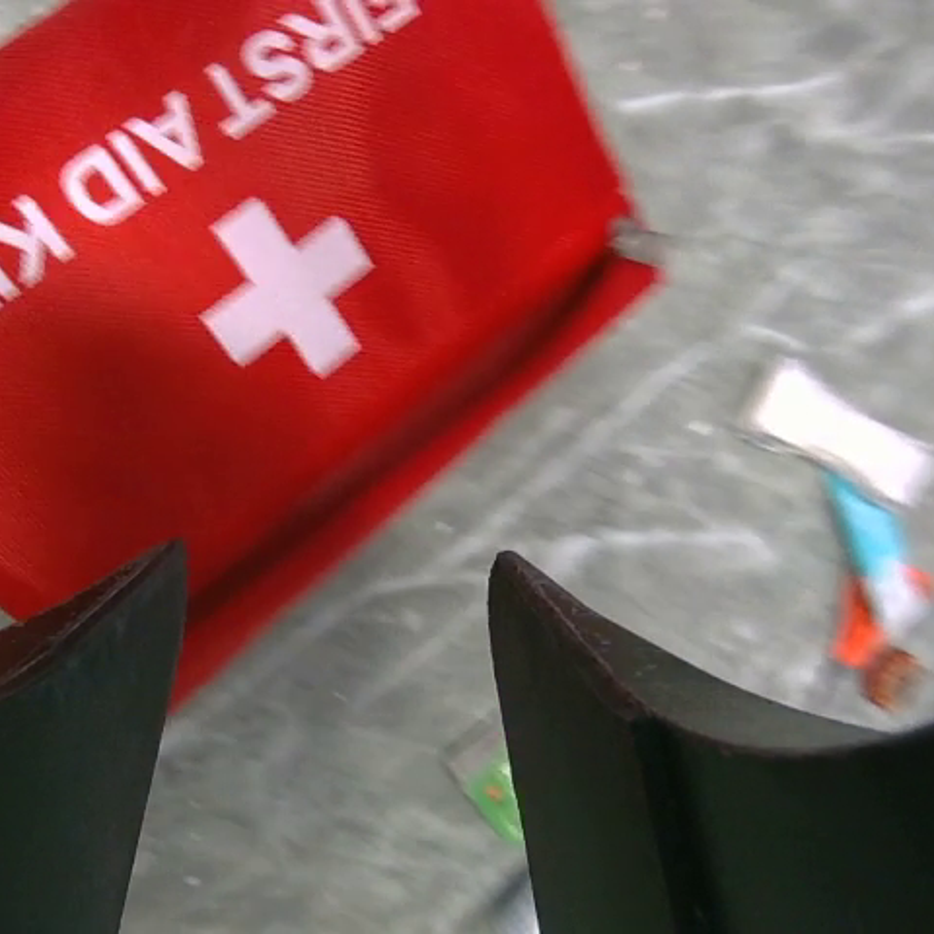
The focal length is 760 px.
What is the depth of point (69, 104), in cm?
14.1
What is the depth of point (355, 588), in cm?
21.6
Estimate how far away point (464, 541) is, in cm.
22.5
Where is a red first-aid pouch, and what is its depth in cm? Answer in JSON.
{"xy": [197, 292], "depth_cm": 15.2}
